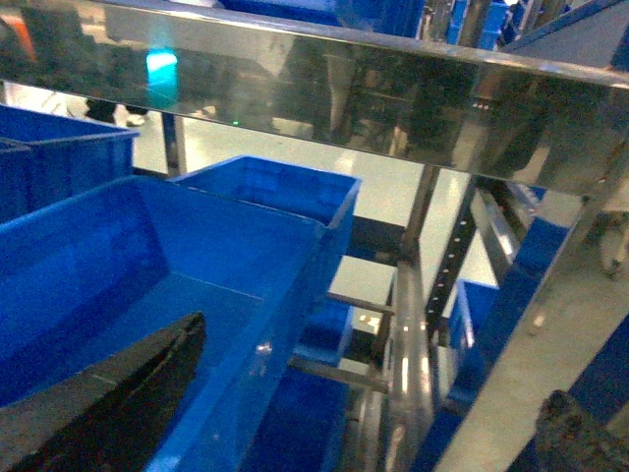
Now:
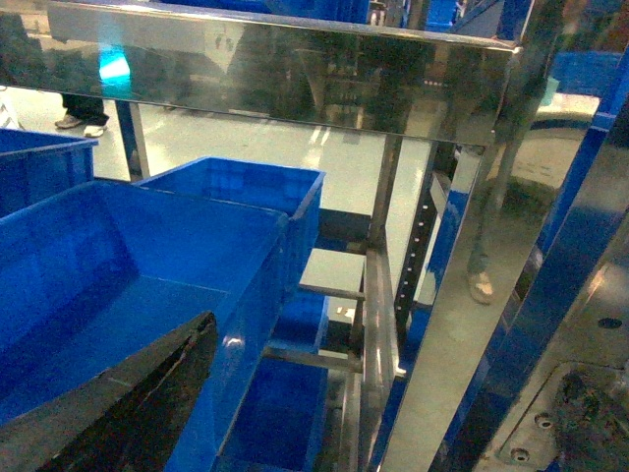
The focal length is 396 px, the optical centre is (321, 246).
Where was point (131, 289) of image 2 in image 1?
[161, 285]
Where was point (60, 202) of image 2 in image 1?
[100, 195]
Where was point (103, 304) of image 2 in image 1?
[134, 298]
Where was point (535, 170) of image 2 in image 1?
out of view
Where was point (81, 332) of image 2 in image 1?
[110, 326]
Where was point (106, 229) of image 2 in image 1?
[142, 224]
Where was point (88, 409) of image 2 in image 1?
on the gripper
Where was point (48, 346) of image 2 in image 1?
[78, 337]
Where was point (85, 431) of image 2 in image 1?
on the gripper
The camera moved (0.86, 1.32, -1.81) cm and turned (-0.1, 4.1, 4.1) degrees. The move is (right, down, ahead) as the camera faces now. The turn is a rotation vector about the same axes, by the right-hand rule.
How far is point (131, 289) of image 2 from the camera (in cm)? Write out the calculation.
In image 1: (161, 285)
Lens distortion: small
With the camera's turn undone = (161, 285) rotated by (0.1, -4.1, -4.1) degrees = (130, 298)
Parallax in y = 298 - 289 = 9 px, too small to triangulate
Estimated depth ≈ 64.1 cm
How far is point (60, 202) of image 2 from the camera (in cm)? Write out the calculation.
In image 1: (100, 195)
Lens distortion: small
With the camera's turn undone = (100, 195) rotated by (0.1, -4.1, -4.1) degrees = (58, 210)
Parallax in y = 210 - 202 = 8 px, too small to triangulate
Estimated depth ≈ 56.3 cm
